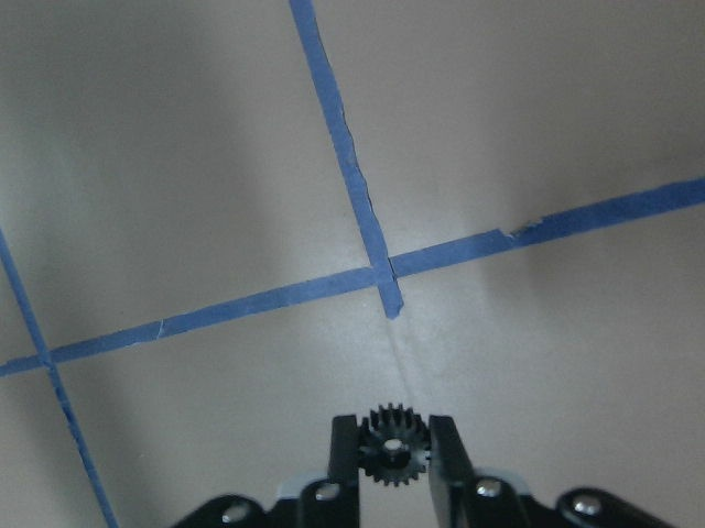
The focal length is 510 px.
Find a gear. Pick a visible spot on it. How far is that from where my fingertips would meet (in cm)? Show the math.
Where the fingertips would meet: at (392, 448), depth ~ 16.0 cm
Gear: at (394, 440), depth ~ 15.9 cm
Forward = object depth - fingertip depth = 15.9 - 16.0 = -0.1 cm
Right of the fingertips ~ 0.1 cm
Down from the fingertips ~ -0.3 cm
Distance = sqrt(forward**2 + right**2 + down**2) = sqrt((-0.1)**2 + 0.1**2 + (-0.3)**2) = 0.3 cm
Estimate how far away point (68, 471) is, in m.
0.348
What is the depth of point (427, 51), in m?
0.206
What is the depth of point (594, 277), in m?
0.201
